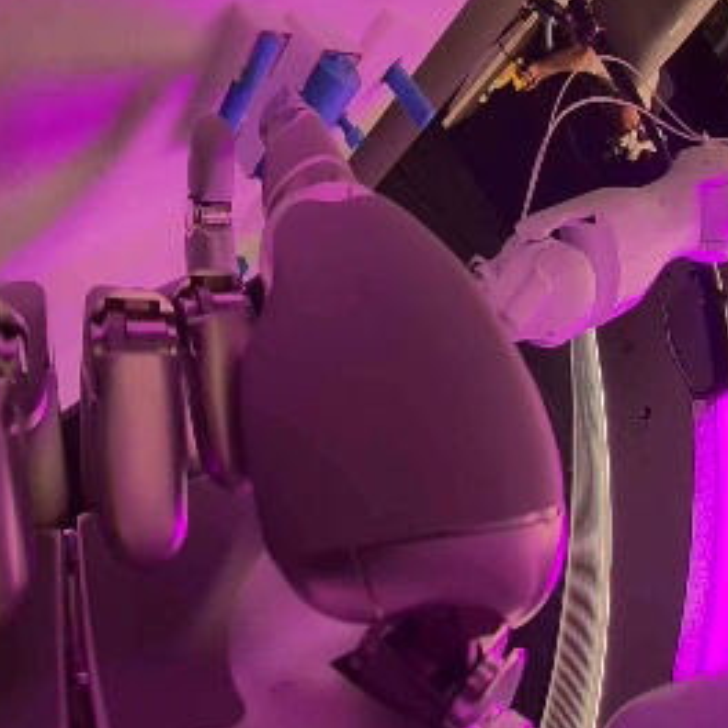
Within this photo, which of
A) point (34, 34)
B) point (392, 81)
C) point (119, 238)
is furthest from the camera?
point (392, 81)

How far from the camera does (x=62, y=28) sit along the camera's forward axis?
48 mm

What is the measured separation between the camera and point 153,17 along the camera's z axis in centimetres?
6.6

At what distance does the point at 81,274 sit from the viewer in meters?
0.134

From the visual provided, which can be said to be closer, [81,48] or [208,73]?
[81,48]

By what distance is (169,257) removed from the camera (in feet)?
0.654

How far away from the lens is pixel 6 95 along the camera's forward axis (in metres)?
0.047

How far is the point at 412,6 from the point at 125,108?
0.601 feet

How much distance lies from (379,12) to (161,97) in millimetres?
129

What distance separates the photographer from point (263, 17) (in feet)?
0.301

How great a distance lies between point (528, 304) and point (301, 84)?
0.275m

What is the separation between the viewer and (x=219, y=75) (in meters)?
0.103

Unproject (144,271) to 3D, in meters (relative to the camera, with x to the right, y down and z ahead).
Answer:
(-0.127, -0.039, 0.188)

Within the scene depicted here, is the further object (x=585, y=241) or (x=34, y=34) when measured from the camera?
(x=585, y=241)

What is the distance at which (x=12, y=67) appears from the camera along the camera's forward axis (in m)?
0.044

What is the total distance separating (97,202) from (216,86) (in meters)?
0.058

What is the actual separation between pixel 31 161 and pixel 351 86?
0.392 feet

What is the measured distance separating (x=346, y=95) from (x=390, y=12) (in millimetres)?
77

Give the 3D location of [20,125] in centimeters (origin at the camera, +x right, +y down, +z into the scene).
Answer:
(-8.4, -4.4, 5.6)

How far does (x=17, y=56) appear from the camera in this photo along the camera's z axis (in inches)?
1.69

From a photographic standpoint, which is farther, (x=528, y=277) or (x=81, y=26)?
(x=528, y=277)

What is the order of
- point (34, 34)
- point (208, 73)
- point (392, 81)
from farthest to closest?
point (392, 81)
point (208, 73)
point (34, 34)

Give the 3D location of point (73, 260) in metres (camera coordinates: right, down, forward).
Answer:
(-0.120, -0.029, 0.120)
